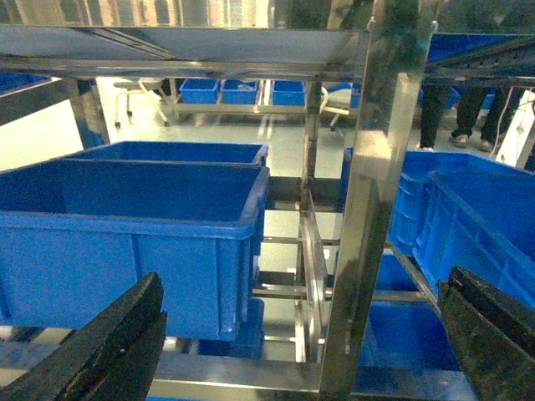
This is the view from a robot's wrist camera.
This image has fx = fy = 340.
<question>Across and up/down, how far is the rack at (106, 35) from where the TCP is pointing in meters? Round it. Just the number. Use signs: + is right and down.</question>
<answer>-0.14, -0.05</answer>
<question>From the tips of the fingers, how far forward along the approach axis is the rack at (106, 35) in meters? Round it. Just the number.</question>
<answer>0.23</answer>
